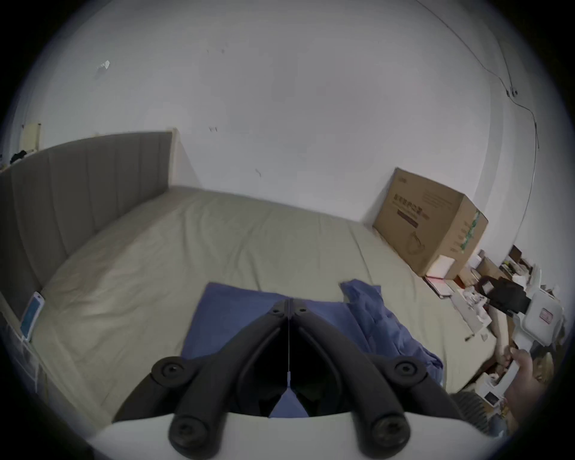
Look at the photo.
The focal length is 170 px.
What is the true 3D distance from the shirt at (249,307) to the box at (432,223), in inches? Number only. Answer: 37.5
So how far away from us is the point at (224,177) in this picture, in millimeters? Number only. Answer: 992
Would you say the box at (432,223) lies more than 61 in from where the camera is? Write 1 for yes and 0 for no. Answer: 0
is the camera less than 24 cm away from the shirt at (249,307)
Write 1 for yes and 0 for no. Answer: 0
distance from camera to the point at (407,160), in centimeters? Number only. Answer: 101.8
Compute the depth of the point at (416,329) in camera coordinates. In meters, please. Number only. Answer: 0.393
